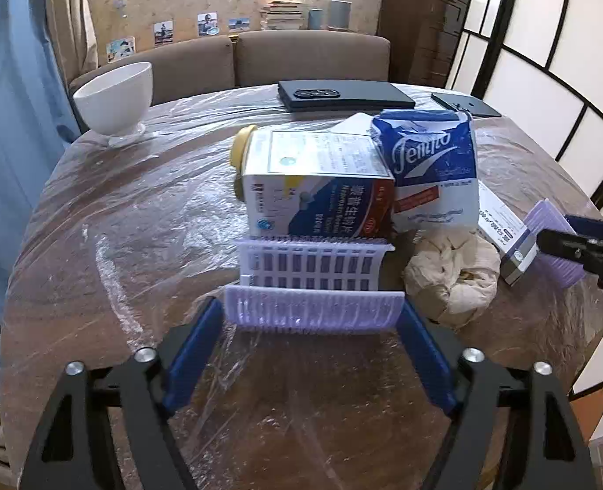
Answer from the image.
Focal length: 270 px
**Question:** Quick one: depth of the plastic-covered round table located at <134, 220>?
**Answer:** 146 mm

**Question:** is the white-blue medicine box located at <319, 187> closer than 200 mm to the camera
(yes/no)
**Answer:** yes

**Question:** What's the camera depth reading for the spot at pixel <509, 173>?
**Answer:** 208 mm

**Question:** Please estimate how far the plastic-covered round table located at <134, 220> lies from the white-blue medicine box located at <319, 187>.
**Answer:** 116 mm

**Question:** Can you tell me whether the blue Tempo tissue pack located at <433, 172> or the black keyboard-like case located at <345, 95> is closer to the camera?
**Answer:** the blue Tempo tissue pack

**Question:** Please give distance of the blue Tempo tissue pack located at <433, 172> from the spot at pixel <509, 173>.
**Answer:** 180 mm

